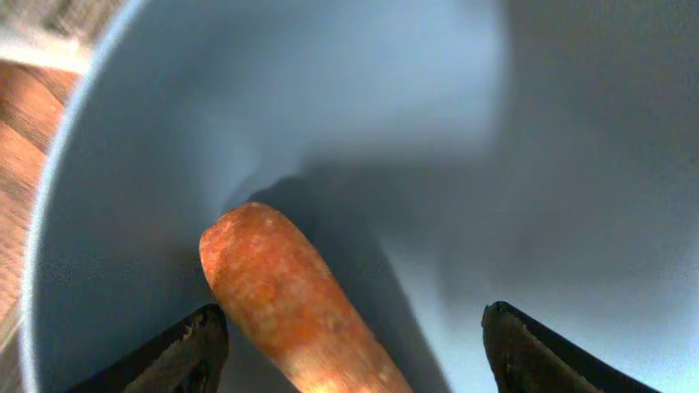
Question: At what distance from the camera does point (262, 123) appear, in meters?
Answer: 0.088 m

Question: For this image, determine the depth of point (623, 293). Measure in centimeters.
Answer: 10.5 cm

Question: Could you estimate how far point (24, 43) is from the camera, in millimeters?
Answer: 101 mm

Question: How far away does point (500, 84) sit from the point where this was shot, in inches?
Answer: 3.7 in

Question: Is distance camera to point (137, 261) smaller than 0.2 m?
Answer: yes

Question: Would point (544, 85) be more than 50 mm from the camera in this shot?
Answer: yes

